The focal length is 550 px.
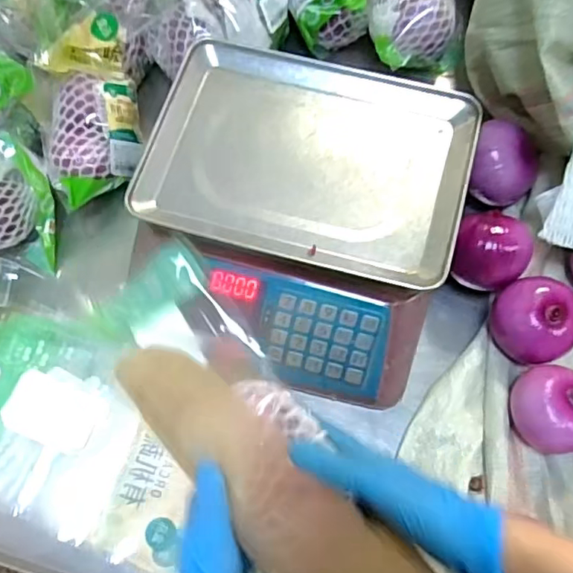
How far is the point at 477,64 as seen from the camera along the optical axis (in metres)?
0.699

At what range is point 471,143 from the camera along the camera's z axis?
1.971ft

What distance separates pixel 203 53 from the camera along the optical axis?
0.642m

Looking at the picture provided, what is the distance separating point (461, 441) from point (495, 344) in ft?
0.383

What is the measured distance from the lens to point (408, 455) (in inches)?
22.32

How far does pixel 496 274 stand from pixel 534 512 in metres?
0.247

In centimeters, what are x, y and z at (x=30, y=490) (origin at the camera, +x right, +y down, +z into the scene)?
(-27.5, 21.9, 55.7)

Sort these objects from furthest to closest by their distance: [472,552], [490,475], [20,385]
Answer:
[20,385] → [490,475] → [472,552]

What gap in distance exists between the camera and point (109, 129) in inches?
25.92

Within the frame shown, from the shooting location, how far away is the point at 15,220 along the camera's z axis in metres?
0.640

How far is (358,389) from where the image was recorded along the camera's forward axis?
57.5cm

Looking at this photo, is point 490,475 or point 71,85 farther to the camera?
point 71,85

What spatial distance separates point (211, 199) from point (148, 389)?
0.224m

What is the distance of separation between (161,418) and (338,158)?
0.345 m

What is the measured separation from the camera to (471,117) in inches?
24.09

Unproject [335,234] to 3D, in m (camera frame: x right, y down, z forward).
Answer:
(0.049, -0.051, 0.567)

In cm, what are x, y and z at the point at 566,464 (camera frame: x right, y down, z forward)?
(29.6, 18.9, 57.0)

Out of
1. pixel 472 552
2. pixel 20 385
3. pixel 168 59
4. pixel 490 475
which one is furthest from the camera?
pixel 168 59

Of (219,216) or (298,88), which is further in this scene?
(298,88)

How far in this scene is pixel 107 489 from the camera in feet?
1.819

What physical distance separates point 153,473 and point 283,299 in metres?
0.234

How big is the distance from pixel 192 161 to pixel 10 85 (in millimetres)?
232
